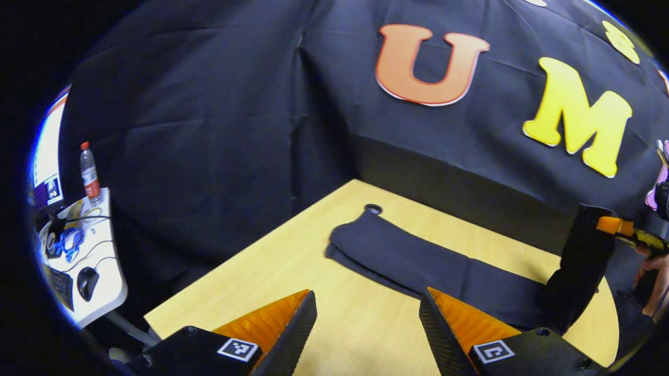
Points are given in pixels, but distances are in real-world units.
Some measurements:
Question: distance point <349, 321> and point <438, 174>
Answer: 48.1 cm

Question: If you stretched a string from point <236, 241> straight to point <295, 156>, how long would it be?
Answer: 45.2 cm

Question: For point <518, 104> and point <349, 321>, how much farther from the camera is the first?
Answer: 8.4 cm

